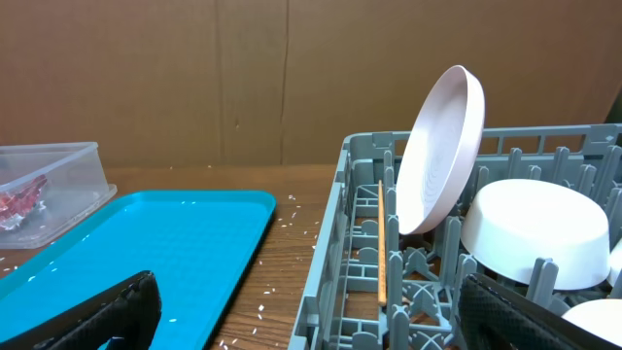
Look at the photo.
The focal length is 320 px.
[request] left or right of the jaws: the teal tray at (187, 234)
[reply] Left
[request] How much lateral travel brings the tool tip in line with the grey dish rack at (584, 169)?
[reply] 30.4 centimeters to the right
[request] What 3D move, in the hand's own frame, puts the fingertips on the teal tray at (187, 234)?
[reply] 17.7 centimeters to the left, 19.8 centimeters down, 30.3 centimeters forward
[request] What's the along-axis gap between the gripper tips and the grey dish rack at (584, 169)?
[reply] 24.5 centimeters
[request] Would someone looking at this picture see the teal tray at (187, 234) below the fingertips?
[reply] No
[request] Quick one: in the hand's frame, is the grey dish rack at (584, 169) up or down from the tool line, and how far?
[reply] 6.8 centimeters down
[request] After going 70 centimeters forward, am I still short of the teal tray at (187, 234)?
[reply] No
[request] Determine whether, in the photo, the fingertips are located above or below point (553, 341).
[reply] Above
